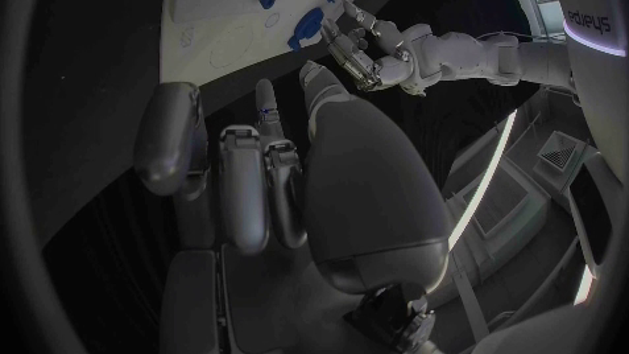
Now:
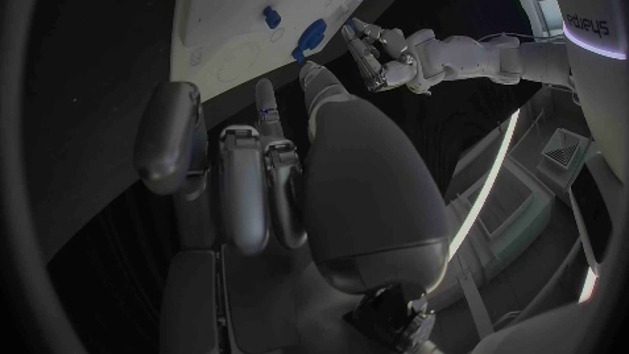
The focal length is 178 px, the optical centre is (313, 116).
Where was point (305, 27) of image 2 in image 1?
[301, 15]
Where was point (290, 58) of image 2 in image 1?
[286, 47]
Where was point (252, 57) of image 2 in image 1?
[246, 42]
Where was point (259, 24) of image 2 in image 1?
[252, 5]
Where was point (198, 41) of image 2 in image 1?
[188, 18]
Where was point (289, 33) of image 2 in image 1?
[285, 20]
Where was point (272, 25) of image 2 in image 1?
[265, 5]
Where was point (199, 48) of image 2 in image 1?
[191, 28]
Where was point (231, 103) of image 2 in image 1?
[225, 92]
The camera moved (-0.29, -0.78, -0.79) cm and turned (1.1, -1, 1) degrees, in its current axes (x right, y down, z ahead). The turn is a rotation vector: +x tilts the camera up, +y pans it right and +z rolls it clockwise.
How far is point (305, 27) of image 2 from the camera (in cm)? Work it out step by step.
In image 1: (301, 15)
Lens distortion: too large to triangulate
Depth by eye ≈ 27.9 cm
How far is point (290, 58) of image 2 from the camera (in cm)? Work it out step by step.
In image 1: (286, 47)
Lens distortion: too large to triangulate
Depth by eye ≈ 35.4 cm
